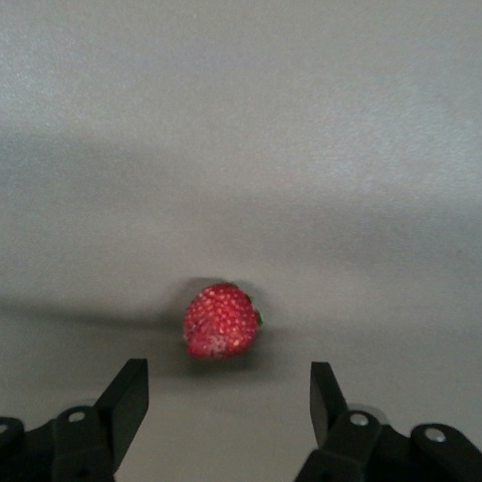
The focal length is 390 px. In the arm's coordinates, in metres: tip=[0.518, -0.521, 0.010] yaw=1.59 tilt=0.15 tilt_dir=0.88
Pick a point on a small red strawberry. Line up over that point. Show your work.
Small red strawberry: at (222, 321)
Going straight down, the gripper lands at: (226, 372)
Offset right in the image ≈ -0.001 m
Offset up in the image ≈ 0.032 m
Image right, in the arm's axes = (cos(yaw), sin(yaw)) = (cos(1.59), sin(1.59)) = (-0.019, 1.000)
Image up, in the arm's axes = (-sin(yaw), cos(yaw)) = (-1.000, -0.019)
Move = offset right * image right + offset up * image up = -0.001 * (-0.019, 1.000) + 0.032 * (-1.000, -0.019) = (-0.032, -0.002) m
Target = tip + move = (0.518, -0.521) + (-0.032, -0.002) = (0.486, -0.523) m
Length of the move = sqrt((-0.032)^2 + (-0.002)^2) = 0.032 m
Lined up already (within 0.02 m)? 0.032 >= 0.02, so no
